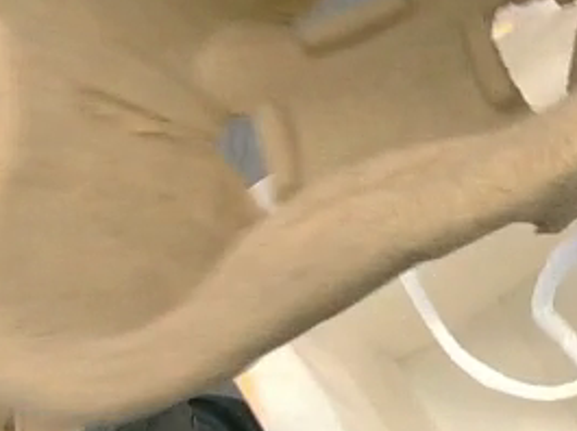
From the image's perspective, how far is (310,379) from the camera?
0.249 metres

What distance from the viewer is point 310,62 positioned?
5.62 inches

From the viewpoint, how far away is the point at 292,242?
8.0 cm

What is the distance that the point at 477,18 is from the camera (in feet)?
0.441

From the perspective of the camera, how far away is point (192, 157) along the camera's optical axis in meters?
0.134

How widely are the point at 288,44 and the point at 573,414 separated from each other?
1.207ft

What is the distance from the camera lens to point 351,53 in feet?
0.463

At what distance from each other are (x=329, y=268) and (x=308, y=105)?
2.53 inches

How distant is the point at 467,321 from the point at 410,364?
1.65 inches

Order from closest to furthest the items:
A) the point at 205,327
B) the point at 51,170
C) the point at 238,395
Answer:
the point at 205,327 → the point at 51,170 → the point at 238,395

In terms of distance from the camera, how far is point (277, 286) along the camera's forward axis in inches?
3.15

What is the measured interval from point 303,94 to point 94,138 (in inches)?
1.34

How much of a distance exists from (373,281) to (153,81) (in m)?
0.069

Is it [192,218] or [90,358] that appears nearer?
[90,358]

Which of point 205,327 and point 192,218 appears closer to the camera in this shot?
point 205,327

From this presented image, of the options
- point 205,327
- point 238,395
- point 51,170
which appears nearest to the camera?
point 205,327

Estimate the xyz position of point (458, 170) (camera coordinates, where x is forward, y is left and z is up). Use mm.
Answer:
(76, -15, 4)

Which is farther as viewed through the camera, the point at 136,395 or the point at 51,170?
the point at 51,170

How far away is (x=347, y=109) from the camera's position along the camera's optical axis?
0.446 ft

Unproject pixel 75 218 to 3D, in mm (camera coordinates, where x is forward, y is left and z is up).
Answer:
(113, 26, -1)

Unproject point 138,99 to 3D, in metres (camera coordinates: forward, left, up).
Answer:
(0.133, 0.021, 0.017)

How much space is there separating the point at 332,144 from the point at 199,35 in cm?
3.0

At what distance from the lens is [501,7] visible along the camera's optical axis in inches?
5.29
